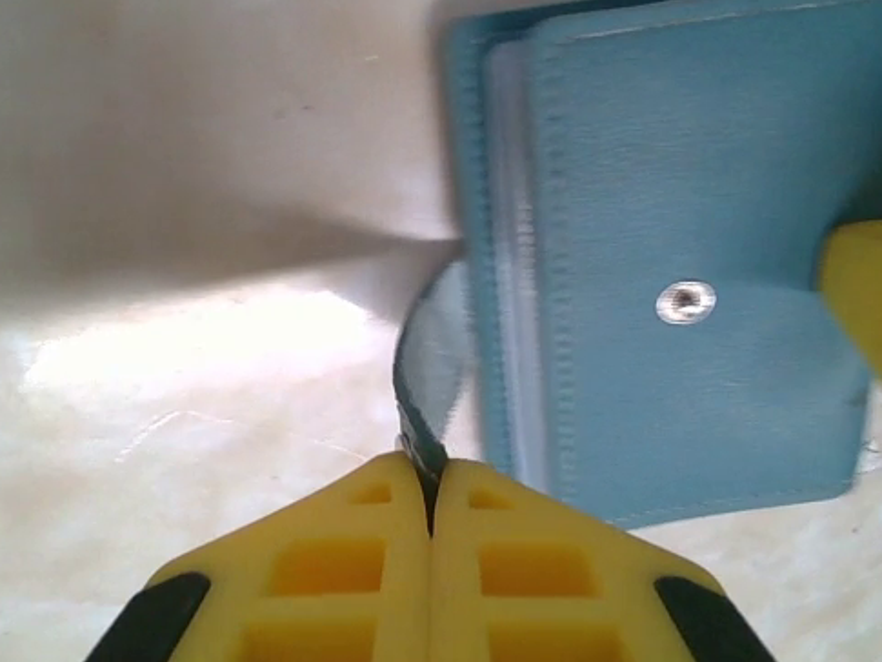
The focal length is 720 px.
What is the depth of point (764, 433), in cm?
14.0
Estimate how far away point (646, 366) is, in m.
0.13
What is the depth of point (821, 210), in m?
0.12
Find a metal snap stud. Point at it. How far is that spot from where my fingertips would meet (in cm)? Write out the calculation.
Where the fingertips would meet: at (432, 500), depth ≈ 9.4 cm
Metal snap stud: at (686, 302), depth ≈ 12.7 cm
Ahead = object depth − fingertip depth = 12.7 − 9.4 = 3.3 cm
Right of the fingertips ≈ 4.6 cm
Down from the fingertips ≈ -2.3 cm
Straight-line distance = √(ahead² + right² + down²) = √(3.3² + 4.6² + (-2.3)²) = 6.1 cm
